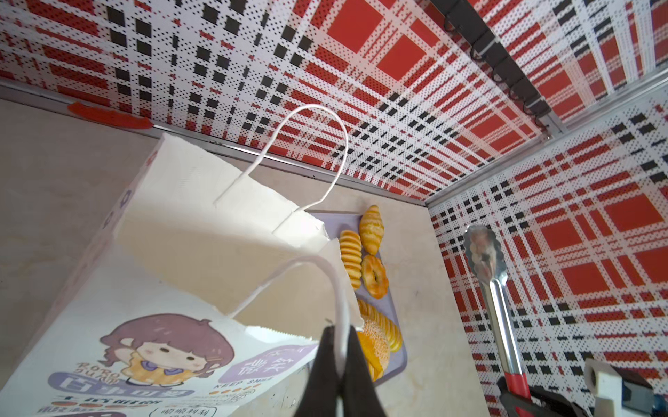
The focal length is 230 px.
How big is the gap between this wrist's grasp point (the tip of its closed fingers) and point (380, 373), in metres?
0.481

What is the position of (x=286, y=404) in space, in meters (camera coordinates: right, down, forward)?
(-0.091, 0.323, 0.407)

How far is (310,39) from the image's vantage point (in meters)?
0.400

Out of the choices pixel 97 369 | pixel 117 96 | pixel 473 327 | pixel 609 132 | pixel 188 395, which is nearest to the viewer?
pixel 97 369

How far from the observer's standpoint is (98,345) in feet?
0.429

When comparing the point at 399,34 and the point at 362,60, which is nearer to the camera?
the point at 399,34

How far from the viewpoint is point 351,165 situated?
29.81 inches

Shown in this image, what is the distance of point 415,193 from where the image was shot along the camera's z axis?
0.942 meters

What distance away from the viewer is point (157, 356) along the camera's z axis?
0.146 m

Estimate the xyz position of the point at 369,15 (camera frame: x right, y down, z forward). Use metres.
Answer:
(0.049, -0.286, 0.377)

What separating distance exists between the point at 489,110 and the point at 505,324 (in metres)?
0.500

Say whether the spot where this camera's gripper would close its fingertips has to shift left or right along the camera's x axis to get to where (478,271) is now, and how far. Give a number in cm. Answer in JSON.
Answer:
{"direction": "right", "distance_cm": 19.7}

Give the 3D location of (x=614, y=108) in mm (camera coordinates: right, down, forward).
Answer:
(707, -235, 601)

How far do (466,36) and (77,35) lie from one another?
0.598 metres

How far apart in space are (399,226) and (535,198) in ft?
1.368

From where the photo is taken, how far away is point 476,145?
726mm

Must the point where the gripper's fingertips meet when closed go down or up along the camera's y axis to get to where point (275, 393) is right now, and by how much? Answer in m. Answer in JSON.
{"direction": "down", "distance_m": 0.252}

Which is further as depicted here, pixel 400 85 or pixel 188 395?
pixel 400 85

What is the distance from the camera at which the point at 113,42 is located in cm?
36.5

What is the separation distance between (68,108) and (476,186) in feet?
3.577

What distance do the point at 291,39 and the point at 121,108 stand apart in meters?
0.366

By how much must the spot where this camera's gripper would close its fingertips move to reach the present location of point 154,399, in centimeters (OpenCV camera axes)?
(-14.4, 9.1, 9.0)

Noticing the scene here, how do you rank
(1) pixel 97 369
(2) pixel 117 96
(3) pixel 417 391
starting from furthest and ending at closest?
(3) pixel 417 391, (2) pixel 117 96, (1) pixel 97 369

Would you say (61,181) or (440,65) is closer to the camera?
(61,181)

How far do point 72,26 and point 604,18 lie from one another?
0.871 metres

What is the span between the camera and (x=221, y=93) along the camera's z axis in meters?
0.475

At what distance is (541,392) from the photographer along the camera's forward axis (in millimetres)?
322
